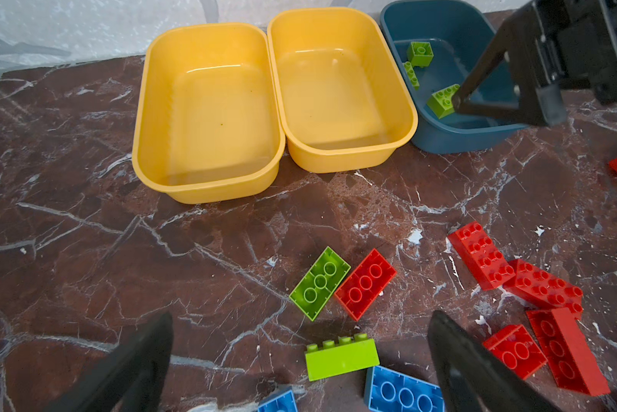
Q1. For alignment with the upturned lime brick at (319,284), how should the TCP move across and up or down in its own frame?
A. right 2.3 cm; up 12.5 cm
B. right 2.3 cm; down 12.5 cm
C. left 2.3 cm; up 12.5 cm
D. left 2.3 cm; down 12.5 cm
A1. B. right 2.3 cm; down 12.5 cm

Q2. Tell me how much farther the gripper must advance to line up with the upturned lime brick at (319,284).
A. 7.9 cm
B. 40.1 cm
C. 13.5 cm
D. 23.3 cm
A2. C. 13.5 cm

